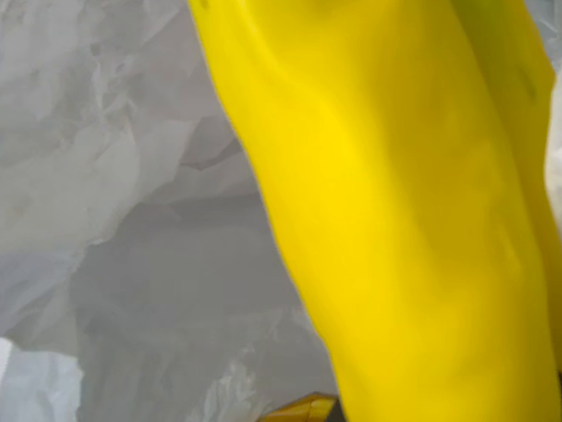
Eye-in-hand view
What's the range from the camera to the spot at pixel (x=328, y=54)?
Estimated at 2.3 inches.
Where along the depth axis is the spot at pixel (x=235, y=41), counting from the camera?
About 2.5 inches.
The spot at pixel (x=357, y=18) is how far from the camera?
2.3 inches or so.
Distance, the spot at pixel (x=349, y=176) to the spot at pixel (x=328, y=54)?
Roughly 0.5 inches.
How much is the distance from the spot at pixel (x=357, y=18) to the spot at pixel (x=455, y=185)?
Best guess: 0.9 inches.
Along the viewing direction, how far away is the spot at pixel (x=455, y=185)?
Around 2.3 inches.
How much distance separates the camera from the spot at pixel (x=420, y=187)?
The spot at pixel (x=420, y=187) sits about 2.3 inches away.
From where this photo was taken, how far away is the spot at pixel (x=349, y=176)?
Looks like 2.3 inches.
